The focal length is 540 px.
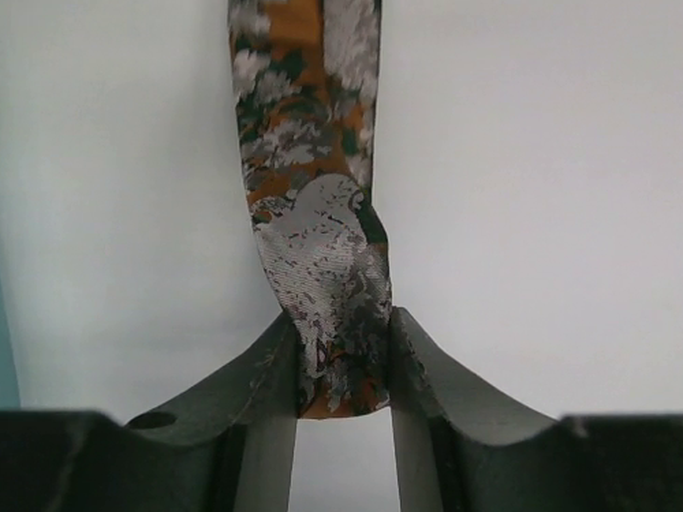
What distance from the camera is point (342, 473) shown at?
243mm

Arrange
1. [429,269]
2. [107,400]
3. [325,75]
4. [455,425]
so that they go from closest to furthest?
[455,425] < [325,75] < [429,269] < [107,400]

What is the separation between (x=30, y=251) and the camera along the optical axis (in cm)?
23.0

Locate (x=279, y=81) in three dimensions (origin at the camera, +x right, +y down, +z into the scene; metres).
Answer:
(-0.021, -0.059, 0.183)

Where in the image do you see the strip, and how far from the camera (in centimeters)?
[312,92], 18.2 centimeters

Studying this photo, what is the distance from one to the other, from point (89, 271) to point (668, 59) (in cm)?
24.0

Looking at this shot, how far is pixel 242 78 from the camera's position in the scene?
0.185 meters

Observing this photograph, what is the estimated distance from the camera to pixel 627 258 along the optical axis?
210mm

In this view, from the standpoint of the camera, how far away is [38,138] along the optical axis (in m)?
0.218

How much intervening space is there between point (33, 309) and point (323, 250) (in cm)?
16.6

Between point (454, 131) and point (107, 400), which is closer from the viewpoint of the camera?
point (454, 131)

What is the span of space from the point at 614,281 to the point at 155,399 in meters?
0.201

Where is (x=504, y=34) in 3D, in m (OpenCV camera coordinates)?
(0.059, -0.081, 0.196)

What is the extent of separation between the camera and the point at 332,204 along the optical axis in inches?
5.59

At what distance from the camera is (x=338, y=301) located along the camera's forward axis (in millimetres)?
133

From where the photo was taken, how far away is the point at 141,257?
22.6 centimetres

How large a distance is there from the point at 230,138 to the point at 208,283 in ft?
0.197
